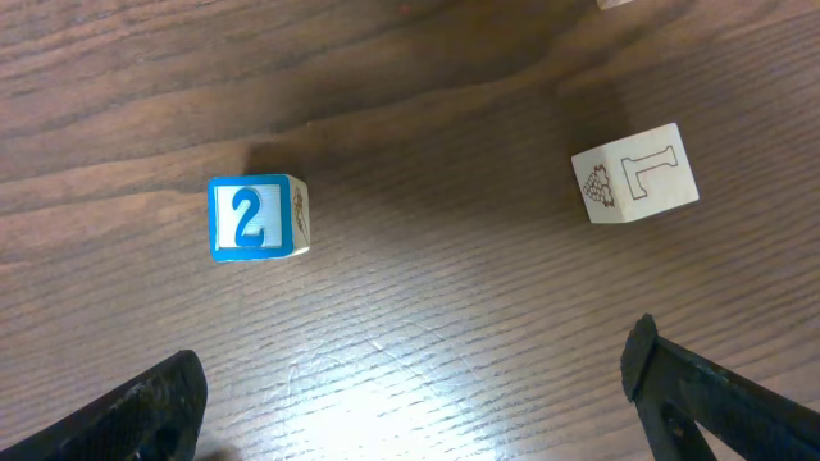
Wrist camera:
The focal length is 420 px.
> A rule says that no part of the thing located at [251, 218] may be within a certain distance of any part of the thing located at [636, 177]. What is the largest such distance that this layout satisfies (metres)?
0.11
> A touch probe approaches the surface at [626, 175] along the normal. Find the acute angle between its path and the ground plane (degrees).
87
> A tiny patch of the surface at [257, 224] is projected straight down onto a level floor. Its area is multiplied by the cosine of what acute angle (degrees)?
1
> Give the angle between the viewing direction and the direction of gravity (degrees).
2
